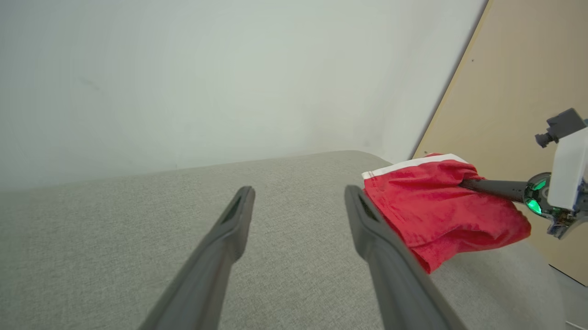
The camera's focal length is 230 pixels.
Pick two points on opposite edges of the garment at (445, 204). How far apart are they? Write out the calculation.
Actual size ≈ 12.5 cm
Endpoints: (428, 156), (463, 251)
Apparent size = sqrt((463 - 428)^2 + (251 - 156)^2) = 101 px
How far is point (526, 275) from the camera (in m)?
0.286
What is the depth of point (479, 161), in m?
1.055
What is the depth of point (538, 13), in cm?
79.0
